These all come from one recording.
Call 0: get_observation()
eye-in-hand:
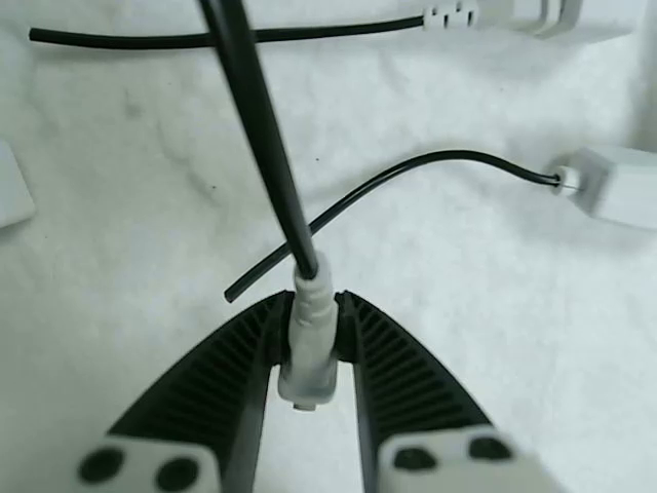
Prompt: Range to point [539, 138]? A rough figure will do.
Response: 16 cm

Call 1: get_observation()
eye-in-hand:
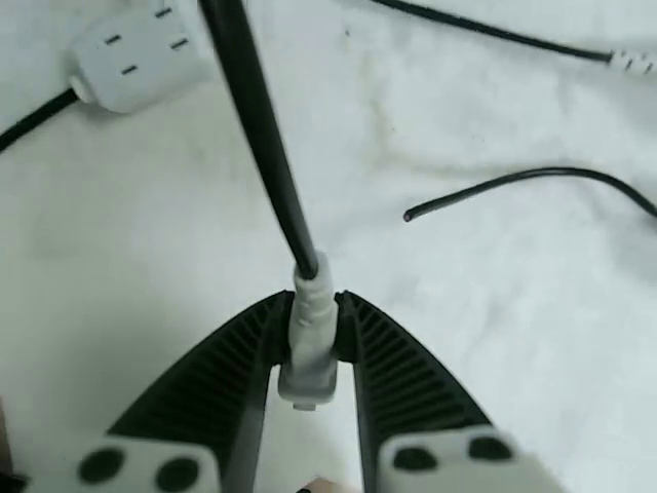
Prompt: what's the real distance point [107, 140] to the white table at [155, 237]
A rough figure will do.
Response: 5 cm

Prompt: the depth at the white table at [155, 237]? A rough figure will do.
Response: 21 cm

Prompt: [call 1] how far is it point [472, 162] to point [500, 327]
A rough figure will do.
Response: 7 cm

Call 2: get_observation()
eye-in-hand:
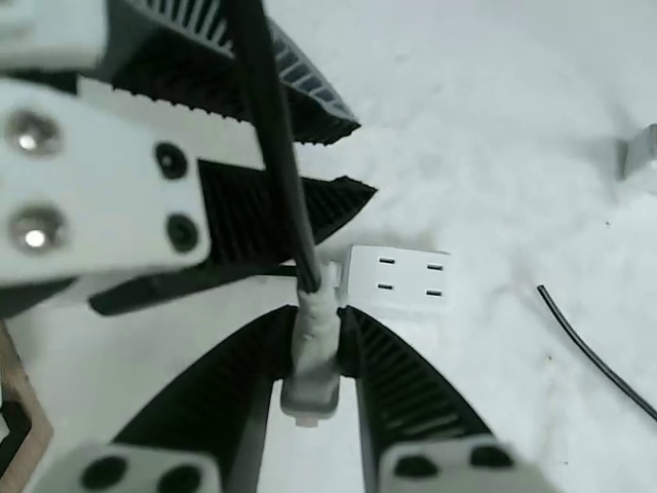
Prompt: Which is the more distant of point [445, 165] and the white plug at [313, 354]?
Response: point [445, 165]

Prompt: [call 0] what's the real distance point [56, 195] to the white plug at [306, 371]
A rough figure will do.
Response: 12 cm

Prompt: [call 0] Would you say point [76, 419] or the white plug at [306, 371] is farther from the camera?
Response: point [76, 419]

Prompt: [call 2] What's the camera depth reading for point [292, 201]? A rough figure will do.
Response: 8 cm

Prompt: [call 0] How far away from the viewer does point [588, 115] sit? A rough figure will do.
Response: 16 cm

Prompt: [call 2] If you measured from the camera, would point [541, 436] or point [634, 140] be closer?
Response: point [541, 436]

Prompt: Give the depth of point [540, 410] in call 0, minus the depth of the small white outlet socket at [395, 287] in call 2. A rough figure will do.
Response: -3 cm

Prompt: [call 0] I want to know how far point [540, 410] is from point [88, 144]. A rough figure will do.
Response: 20 cm

